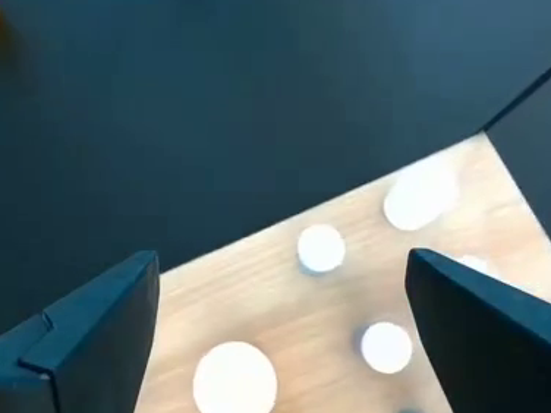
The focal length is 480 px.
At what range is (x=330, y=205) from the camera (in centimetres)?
34.8

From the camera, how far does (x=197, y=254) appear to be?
1.269 feet

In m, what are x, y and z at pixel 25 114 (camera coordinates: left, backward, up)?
(0.227, -0.420, 0.083)

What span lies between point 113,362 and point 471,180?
0.320 meters

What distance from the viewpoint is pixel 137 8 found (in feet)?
1.453

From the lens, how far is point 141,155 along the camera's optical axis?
0.408 meters

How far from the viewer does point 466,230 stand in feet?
1.118

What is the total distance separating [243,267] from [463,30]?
0.288 m

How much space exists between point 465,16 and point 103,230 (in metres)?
0.368

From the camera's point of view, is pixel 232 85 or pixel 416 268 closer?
pixel 416 268

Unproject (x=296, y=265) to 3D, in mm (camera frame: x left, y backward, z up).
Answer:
(-14, -338, -41)

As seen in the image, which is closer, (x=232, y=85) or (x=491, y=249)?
(x=491, y=249)

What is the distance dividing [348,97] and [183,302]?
22.0cm

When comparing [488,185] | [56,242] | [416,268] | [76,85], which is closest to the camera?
[416,268]

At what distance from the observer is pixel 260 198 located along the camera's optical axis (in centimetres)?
39.6

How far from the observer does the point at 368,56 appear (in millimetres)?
423

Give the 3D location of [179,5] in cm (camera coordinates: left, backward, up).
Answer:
(9.1, -44.2, 19.0)

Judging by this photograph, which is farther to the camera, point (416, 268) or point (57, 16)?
point (57, 16)

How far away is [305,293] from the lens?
0.334m

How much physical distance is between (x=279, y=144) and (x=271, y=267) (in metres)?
0.118

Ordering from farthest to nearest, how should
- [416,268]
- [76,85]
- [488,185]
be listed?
1. [76,85]
2. [488,185]
3. [416,268]

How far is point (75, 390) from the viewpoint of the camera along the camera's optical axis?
0.066 meters

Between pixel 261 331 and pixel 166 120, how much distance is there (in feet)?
0.661
